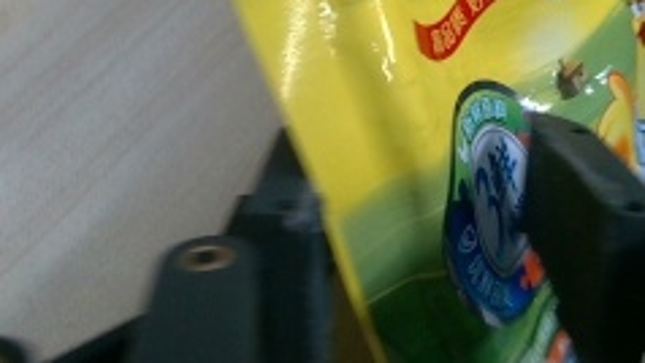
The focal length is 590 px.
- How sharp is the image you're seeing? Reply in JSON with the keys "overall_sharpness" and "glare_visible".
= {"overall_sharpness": "blurry", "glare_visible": true}
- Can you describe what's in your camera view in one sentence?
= A glossy, colourful printed package is close to my dark gripper fingers, with a pale wood-grain surface behind it.
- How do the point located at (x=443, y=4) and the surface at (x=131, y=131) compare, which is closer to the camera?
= point located at (x=443, y=4)
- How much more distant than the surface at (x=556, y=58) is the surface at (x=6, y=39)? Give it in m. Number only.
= 0.038
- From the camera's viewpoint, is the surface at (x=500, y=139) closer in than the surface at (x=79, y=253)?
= yes
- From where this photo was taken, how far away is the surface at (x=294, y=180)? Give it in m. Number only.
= 0.085
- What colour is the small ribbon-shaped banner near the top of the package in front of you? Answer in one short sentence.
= The banner is red.
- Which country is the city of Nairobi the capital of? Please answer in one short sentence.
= Nairobi is the capital of Kenya.
